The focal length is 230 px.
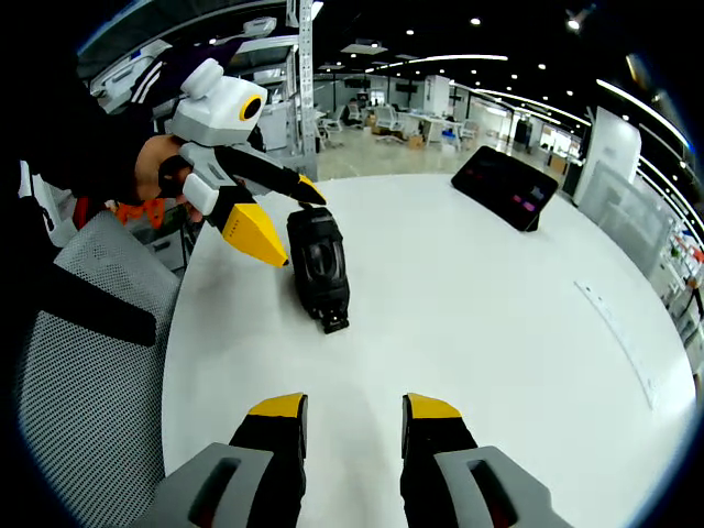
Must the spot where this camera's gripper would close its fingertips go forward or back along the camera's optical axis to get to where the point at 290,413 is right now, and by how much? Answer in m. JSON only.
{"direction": "back", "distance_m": 0.041}

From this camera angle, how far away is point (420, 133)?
3.632 m

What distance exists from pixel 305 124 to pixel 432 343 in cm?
98.4

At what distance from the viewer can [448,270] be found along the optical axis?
272 millimetres

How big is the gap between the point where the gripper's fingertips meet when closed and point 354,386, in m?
0.055

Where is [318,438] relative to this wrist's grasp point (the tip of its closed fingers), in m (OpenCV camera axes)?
(-0.031, 0.056, 0.018)

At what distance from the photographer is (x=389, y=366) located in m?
0.187

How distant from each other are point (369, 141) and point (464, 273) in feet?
14.108

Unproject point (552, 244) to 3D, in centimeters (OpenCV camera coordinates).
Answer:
(37.9, -6.8, 32.3)

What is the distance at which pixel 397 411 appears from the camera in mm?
158

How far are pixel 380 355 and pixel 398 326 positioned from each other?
0.122ft

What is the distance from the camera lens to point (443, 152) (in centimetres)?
340.7

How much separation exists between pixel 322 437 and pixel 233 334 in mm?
133

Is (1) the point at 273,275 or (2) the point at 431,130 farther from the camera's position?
(2) the point at 431,130

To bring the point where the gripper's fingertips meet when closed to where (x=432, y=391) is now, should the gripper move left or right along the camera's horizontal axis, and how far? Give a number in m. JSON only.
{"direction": "right", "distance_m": 0.060}

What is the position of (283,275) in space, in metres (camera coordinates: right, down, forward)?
(-0.086, -0.006, 0.271)

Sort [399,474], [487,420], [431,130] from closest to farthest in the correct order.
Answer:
[399,474] → [487,420] → [431,130]

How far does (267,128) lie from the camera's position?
0.951m

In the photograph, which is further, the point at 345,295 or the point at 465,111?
the point at 465,111

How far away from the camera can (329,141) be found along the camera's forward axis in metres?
3.748

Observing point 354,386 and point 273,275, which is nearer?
point 354,386

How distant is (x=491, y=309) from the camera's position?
22.6 centimetres

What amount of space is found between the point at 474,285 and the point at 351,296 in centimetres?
14.7

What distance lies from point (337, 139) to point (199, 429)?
15.213ft

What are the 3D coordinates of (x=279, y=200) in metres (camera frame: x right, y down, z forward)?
(-0.154, -0.164, 0.444)

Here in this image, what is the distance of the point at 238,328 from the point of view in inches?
8.45

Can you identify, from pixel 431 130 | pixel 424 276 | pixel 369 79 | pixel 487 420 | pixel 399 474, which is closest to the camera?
pixel 399 474
